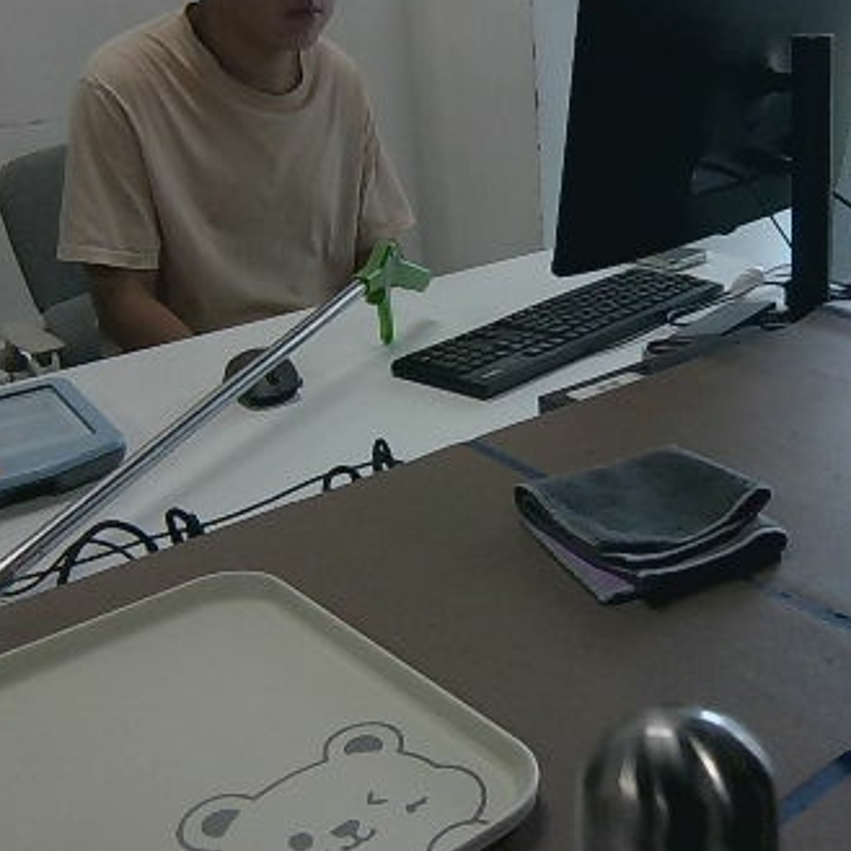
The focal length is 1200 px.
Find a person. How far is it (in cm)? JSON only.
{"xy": [234, 130], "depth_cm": 153.9}
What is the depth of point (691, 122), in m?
1.178
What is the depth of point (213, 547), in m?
0.717
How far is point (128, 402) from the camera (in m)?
1.216
